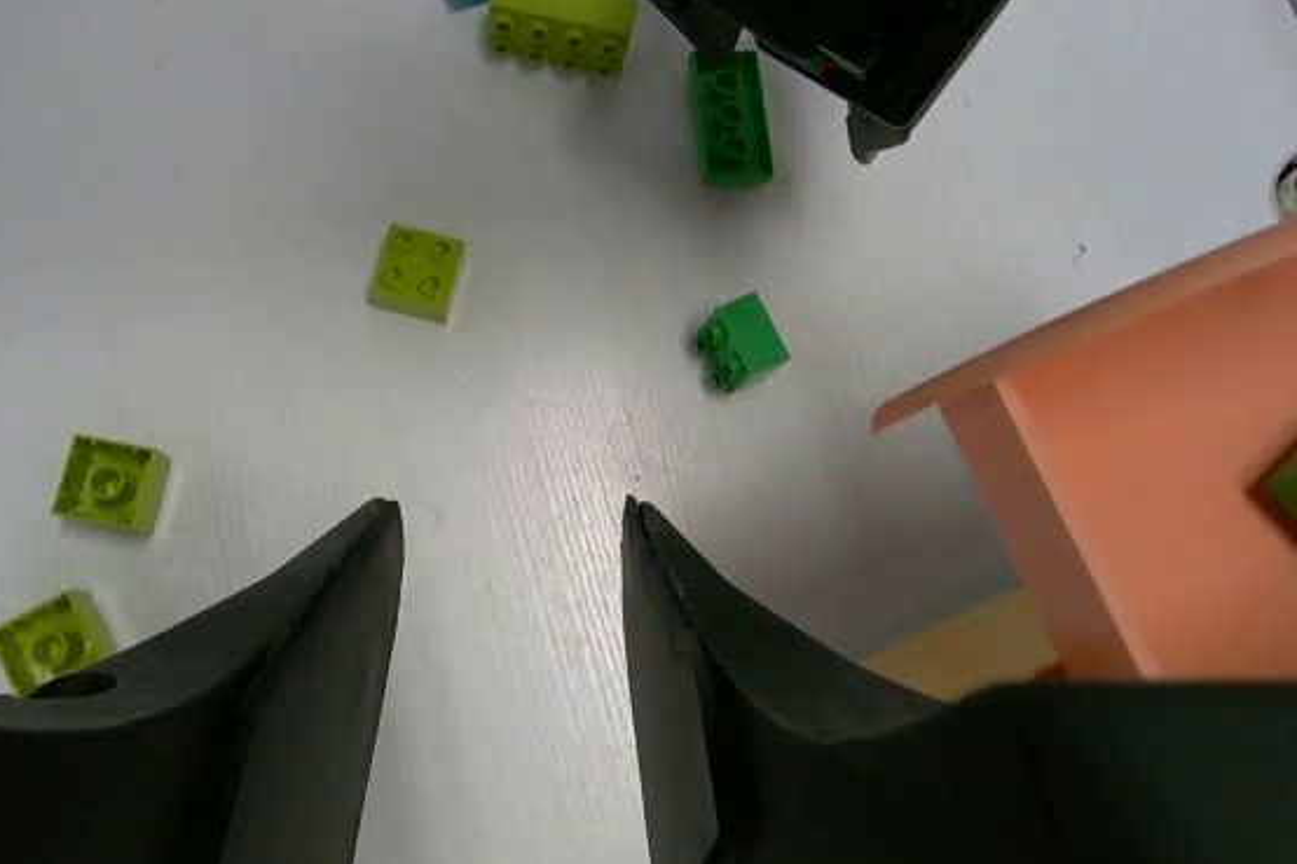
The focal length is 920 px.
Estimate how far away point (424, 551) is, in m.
0.370
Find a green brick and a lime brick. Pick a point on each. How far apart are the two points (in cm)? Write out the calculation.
Green brick: pixel (731, 136), depth: about 41.3 cm
Lime brick: pixel (420, 265), depth: about 37.9 cm
Gap in the image plane: about 15.0 cm
Depth gap = 41.3 - 37.9 = 3.4 cm
Straight-line distance = sqrt(gap in the image plane^2 + depth gap^2) = sqrt(15.0^2 + 3.4^2) = 15.4 cm
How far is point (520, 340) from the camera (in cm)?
39.4
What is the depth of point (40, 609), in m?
0.334
